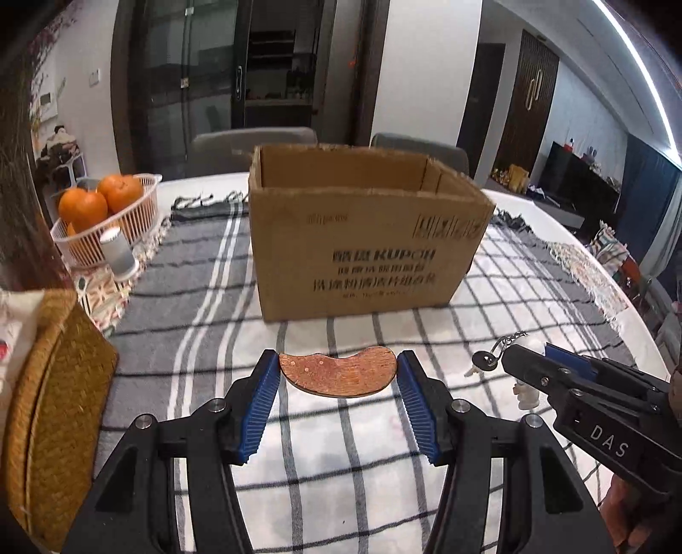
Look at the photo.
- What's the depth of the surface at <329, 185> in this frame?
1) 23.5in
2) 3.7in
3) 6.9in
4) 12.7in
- 4
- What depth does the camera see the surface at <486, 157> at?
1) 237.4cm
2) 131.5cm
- 1
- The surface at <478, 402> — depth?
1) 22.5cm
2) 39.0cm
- 1
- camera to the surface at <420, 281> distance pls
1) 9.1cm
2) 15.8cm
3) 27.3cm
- 3
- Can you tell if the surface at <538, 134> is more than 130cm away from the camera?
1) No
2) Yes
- 2
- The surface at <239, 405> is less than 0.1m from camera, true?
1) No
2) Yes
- 2
